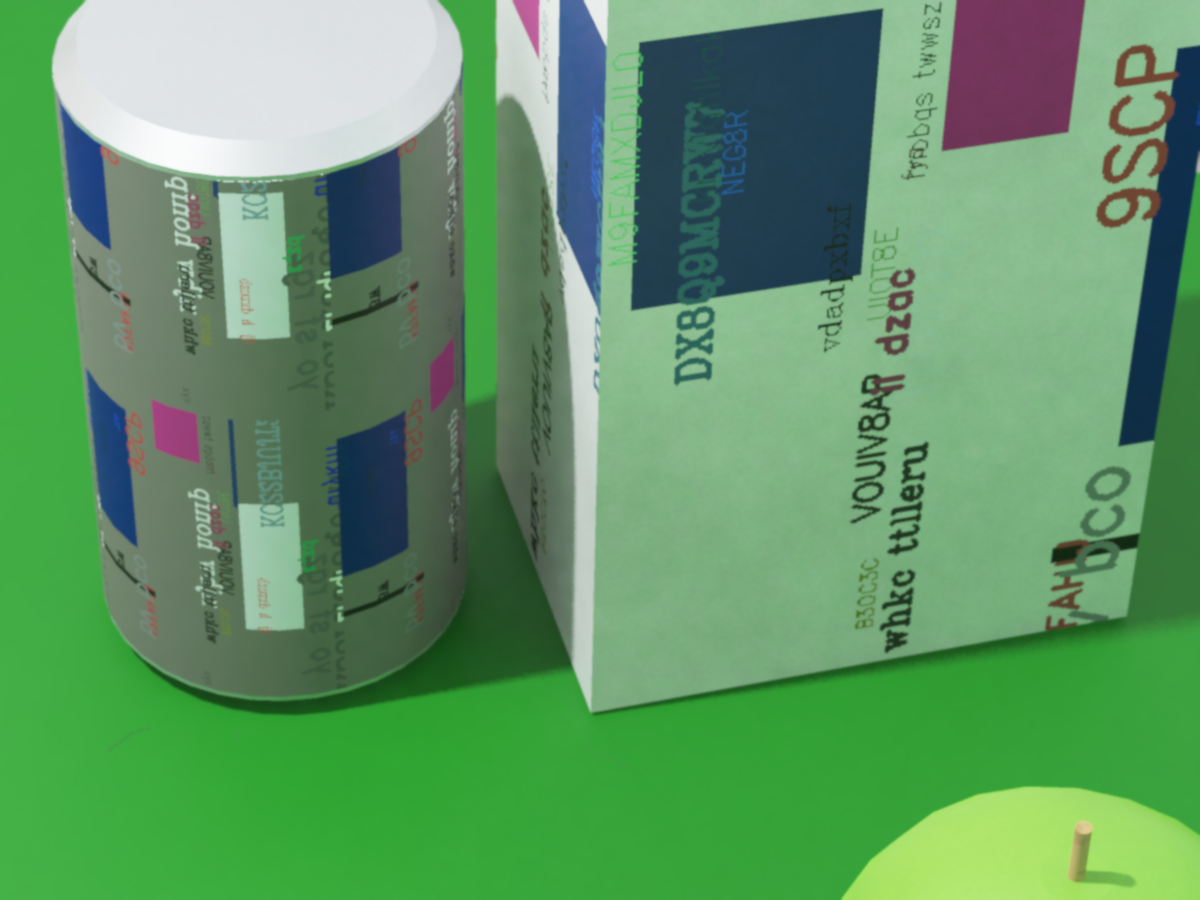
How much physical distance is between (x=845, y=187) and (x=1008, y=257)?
0.035 m

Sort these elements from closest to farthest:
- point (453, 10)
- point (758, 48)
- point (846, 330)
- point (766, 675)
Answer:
point (758, 48), point (846, 330), point (766, 675), point (453, 10)

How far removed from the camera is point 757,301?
580mm

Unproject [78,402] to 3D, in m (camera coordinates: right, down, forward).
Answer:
(-0.101, -0.009, 0.695)

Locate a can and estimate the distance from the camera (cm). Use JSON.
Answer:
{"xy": [271, 330], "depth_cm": 57.4}

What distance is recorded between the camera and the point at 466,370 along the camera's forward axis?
27.73 inches

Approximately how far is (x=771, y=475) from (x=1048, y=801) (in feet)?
0.320

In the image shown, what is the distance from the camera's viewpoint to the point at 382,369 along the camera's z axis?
23.14 inches

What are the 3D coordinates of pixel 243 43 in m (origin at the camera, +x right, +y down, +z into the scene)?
(-0.057, -0.065, 0.574)

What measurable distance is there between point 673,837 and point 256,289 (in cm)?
12.1

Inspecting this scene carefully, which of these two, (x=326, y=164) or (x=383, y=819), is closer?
(x=326, y=164)

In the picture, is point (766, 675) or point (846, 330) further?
point (766, 675)

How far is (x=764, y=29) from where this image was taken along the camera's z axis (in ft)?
1.788

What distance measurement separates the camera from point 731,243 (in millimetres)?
571

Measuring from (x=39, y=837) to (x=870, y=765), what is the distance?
144 mm

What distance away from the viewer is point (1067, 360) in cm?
60.7

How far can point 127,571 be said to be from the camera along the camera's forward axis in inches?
24.57

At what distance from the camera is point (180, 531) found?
606 mm
